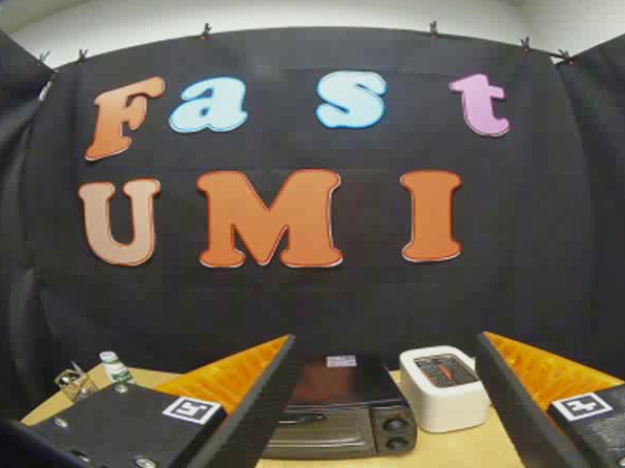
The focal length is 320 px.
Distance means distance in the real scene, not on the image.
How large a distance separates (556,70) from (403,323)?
1.075 metres

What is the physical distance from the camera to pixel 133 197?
83.7cm

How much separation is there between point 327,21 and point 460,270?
3.550 feet

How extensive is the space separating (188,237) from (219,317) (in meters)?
0.251

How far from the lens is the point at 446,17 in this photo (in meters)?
1.006

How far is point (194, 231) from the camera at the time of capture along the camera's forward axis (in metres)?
0.835

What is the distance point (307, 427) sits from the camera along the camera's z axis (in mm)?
401

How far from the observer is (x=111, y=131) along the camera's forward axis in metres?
0.821

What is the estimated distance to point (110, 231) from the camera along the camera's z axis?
845mm

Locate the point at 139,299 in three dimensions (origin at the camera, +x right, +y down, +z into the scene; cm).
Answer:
(-59.9, 23.3, 85.0)

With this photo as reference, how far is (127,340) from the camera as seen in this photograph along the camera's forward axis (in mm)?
855

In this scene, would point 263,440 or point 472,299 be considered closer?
point 263,440

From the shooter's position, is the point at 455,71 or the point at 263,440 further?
the point at 455,71

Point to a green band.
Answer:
(113, 367)

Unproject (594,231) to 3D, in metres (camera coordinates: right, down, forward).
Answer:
(0.927, 0.019, 0.639)

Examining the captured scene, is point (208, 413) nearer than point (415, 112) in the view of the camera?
Yes

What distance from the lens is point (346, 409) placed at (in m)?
0.392

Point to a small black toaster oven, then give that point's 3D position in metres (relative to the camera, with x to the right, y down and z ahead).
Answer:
[341,412], at (0.034, 0.278, 0.392)

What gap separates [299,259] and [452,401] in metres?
0.546

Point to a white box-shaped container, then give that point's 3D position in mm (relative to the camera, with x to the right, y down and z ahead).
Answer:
(443, 397), at (215, 294, 421)
